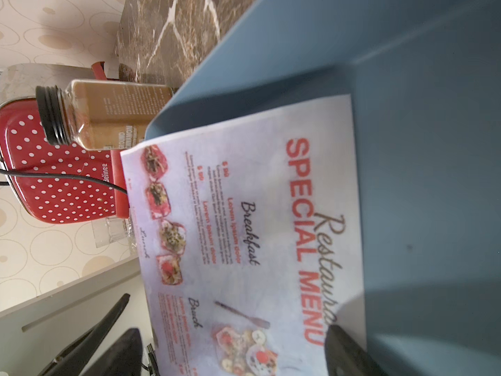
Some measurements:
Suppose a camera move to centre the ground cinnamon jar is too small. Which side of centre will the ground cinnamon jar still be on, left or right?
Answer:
Left
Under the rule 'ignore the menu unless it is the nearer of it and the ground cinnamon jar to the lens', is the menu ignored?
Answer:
No
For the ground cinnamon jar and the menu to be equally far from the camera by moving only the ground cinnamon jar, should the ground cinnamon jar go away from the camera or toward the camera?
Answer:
Toward the camera
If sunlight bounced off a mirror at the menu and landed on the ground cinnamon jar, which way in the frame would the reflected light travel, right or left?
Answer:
Left
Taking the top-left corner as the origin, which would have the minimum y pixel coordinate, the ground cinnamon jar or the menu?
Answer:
The ground cinnamon jar
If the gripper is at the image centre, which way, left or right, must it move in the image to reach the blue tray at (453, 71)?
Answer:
Right
